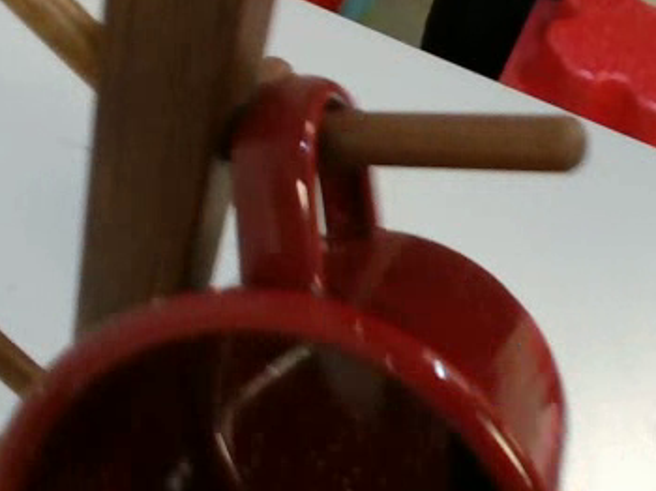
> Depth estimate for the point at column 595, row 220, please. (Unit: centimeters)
61.9 centimeters.
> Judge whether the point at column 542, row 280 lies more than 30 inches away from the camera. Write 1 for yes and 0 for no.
0
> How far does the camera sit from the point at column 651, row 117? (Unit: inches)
29.9 inches.
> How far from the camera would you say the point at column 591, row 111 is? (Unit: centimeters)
77.4 centimeters.
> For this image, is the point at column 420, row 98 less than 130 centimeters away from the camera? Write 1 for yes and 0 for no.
1
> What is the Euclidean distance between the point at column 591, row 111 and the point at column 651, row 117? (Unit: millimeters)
41 millimeters.
